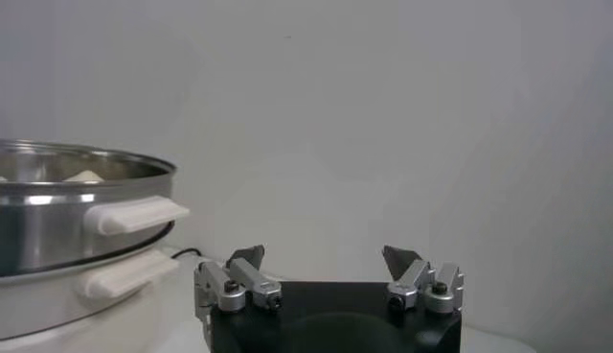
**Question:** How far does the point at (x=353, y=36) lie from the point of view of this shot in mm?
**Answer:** 544 mm.

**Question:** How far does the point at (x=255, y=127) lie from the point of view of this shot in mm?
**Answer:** 618 mm.

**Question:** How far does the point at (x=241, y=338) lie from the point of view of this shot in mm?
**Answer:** 123 mm.

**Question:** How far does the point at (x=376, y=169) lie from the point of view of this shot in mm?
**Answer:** 555 mm.

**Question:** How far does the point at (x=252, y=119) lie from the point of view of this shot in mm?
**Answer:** 618 mm.

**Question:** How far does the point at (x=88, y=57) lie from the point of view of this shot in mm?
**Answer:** 719 mm.

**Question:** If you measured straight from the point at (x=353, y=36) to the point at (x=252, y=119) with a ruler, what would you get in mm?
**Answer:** 242 mm.

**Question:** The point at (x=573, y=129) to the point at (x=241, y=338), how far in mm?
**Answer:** 550 mm.

